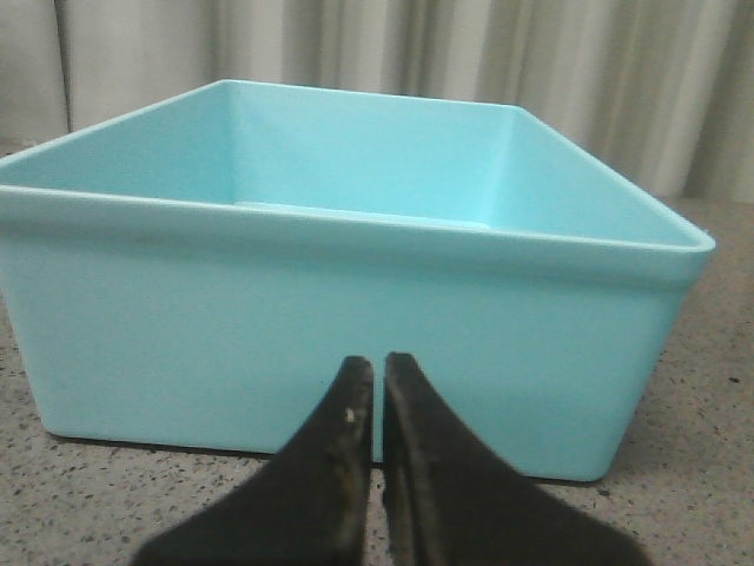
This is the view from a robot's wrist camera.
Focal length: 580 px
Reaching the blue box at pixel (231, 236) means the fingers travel 4.4 centimeters to the left, 1.5 centimeters up and 7.6 centimeters forward.
